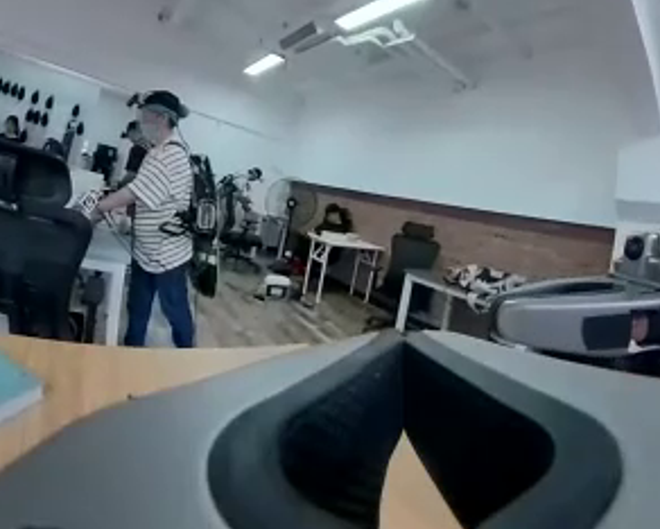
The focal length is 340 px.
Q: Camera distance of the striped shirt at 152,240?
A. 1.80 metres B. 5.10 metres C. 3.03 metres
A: A. 1.80 metres
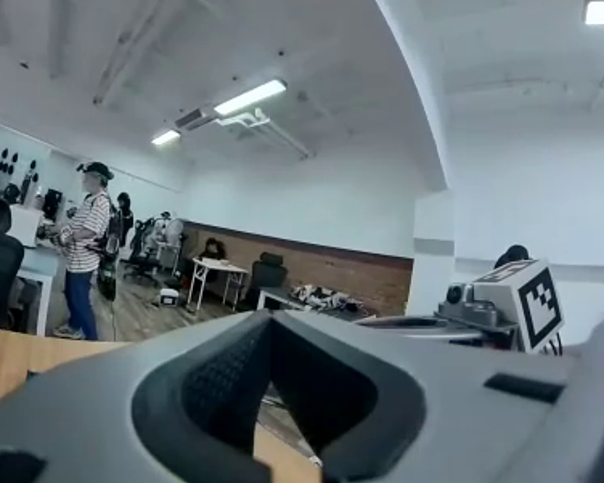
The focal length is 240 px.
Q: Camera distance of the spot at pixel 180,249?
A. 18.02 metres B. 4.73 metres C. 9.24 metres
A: B. 4.73 metres
